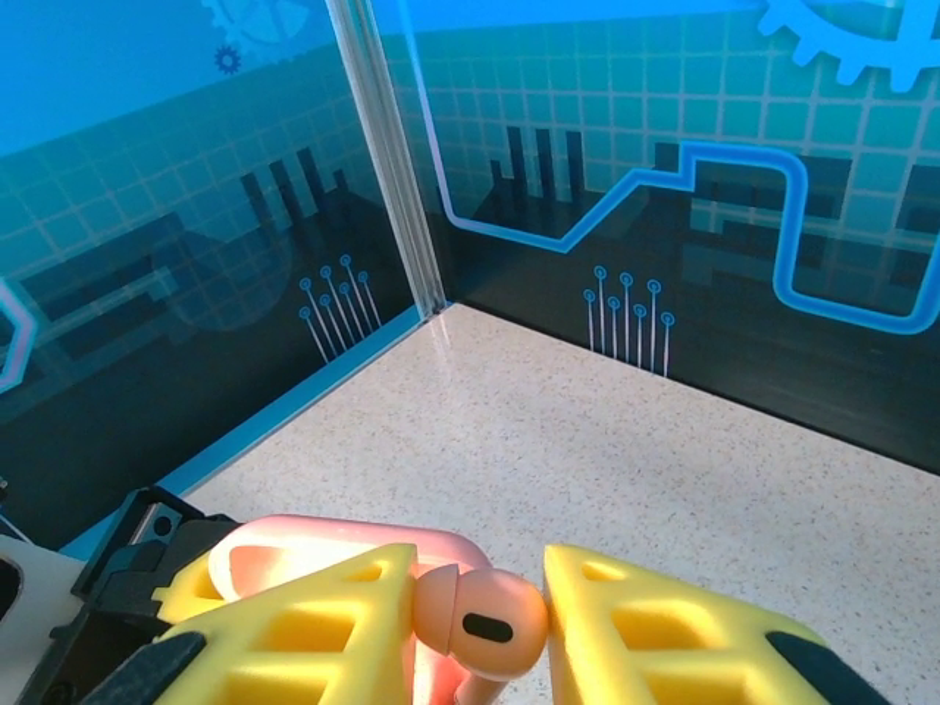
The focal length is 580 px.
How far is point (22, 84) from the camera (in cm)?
54.6
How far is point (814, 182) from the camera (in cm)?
48.9
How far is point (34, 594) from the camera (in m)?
0.149
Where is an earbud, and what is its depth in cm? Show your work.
Pixel: (485, 616)
Opposite edges: (450, 566), (515, 678)
Span in the image = sqrt((515 - 450)^2 + (678 - 566)^2) = 129 px
Physical span ≈ 1.8 cm
Depth = focal length * physical span / span in the image = 580 * 1.8 / 129 = 8.1 cm
